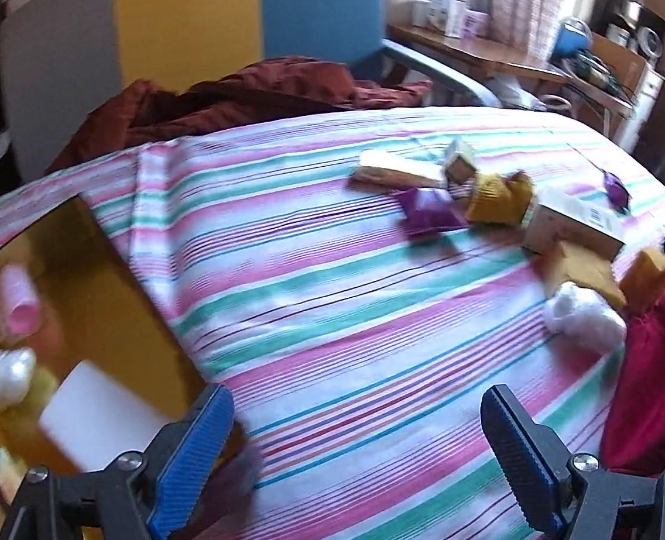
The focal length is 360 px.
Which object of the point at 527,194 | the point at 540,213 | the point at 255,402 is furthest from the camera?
the point at 527,194

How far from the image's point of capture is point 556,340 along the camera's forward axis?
9.37 inches

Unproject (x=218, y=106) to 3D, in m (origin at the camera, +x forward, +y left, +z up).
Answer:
(0.519, 0.187, 0.265)

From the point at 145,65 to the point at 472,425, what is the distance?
39.15 inches

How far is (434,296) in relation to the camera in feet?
0.875

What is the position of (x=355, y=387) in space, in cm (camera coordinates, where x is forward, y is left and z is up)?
(21.0, -1.4, -7.1)

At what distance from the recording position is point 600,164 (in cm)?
49.6

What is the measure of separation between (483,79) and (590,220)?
0.843 meters

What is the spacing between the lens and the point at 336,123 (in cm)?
47.1

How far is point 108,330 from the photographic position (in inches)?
9.11

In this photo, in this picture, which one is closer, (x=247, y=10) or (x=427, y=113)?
(x=427, y=113)

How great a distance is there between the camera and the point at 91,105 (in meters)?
0.713

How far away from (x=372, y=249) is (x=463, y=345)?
0.111 metres

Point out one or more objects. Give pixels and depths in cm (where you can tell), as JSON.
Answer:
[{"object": "pink roll", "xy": [22, 308]}, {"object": "white block", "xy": [89, 415], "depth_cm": 16.2}]

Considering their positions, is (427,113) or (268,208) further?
(427,113)

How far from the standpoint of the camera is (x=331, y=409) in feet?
0.655

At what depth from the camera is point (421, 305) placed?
260mm

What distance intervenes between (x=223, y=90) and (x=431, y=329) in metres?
0.507
